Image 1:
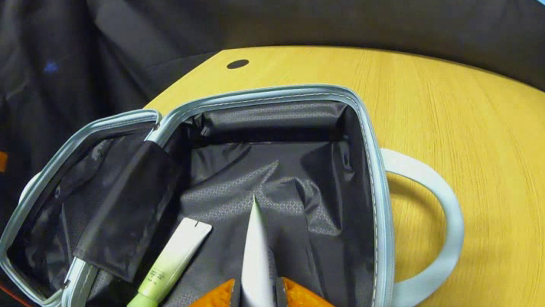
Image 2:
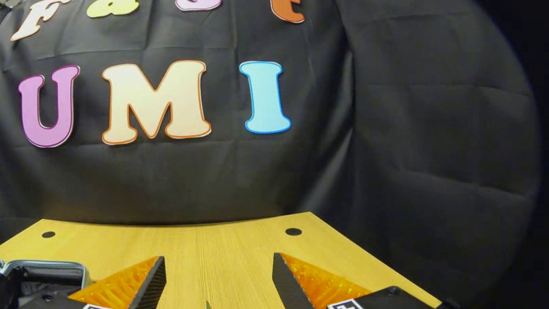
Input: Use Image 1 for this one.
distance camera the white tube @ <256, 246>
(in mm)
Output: Around 144 mm.
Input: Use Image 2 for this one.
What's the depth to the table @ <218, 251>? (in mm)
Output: Around 550 mm.
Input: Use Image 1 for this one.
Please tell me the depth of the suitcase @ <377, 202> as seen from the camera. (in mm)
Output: Around 154 mm.
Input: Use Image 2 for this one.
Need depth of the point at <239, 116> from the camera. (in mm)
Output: Around 738 mm.
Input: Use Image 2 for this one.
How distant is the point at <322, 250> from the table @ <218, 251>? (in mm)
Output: Around 301 mm.
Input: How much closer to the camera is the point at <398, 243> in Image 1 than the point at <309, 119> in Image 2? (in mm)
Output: 651 mm.
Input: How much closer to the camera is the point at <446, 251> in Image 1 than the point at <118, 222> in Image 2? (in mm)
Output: 453 mm.
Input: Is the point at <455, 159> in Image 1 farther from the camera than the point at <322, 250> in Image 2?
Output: No.
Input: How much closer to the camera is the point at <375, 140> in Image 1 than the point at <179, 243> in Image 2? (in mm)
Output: 364 mm.
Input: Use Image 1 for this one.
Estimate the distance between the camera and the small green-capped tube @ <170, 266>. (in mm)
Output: Around 186 mm.
